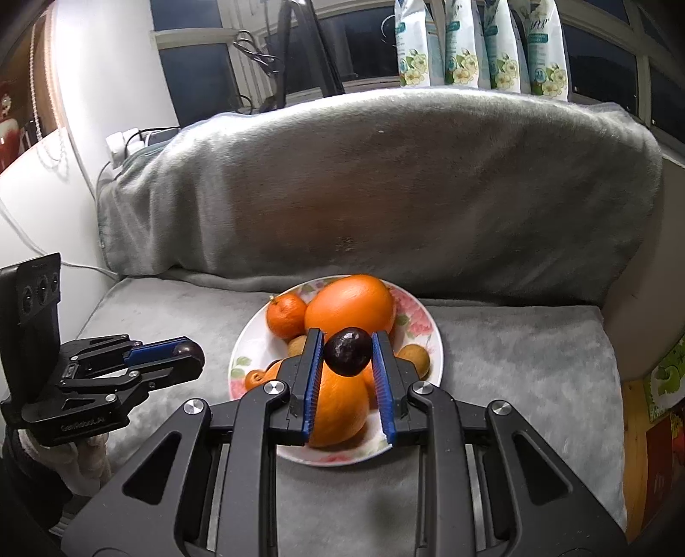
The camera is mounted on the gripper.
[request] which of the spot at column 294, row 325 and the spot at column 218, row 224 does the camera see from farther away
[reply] the spot at column 218, row 224
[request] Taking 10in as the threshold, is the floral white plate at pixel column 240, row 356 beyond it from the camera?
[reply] no
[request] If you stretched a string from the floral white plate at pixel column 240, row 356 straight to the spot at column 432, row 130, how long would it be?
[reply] 9.5in
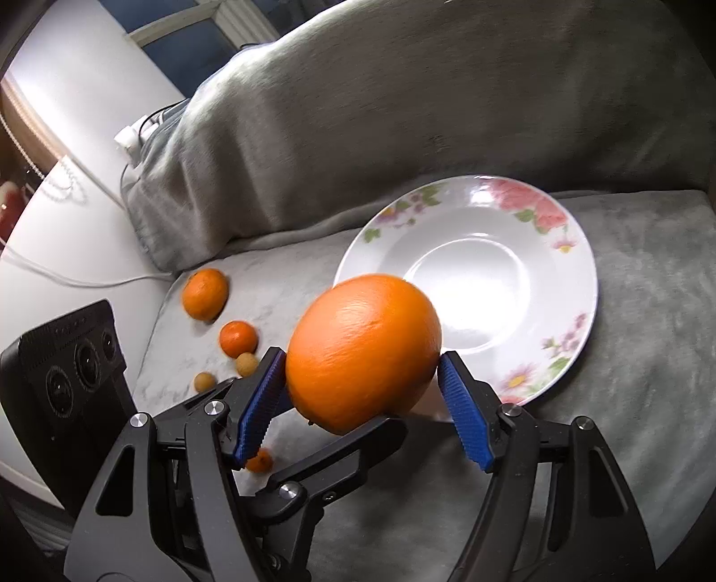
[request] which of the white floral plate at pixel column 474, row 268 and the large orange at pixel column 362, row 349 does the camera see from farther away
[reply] the white floral plate
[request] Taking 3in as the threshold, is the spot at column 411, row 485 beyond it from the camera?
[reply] yes
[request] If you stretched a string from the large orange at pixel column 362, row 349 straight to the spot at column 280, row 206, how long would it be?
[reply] 9.5in
